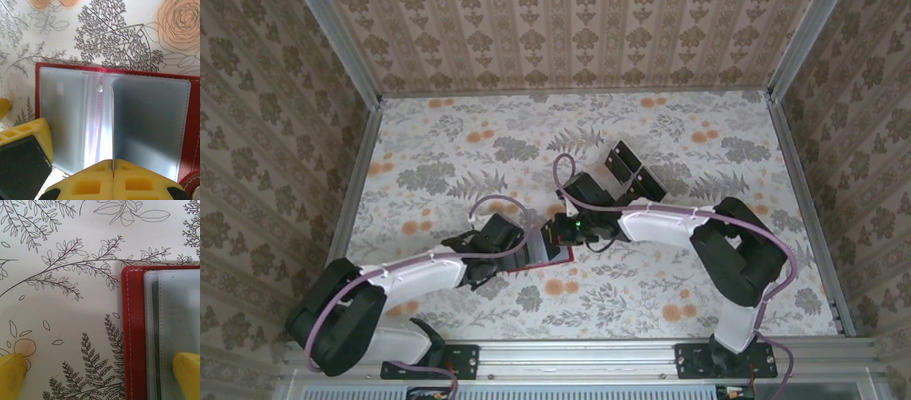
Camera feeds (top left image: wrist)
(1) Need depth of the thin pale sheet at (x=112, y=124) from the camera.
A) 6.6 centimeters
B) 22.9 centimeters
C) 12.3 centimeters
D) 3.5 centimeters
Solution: C
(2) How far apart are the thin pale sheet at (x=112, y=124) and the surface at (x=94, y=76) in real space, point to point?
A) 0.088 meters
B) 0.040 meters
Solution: B
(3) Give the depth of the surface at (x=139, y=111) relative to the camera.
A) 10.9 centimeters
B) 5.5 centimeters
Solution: A
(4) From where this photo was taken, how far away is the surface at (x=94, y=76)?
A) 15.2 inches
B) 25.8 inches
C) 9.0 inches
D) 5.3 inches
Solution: D
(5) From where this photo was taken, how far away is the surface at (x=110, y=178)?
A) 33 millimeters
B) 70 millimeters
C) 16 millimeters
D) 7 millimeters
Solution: B
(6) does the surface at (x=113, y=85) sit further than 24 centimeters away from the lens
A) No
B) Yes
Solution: A
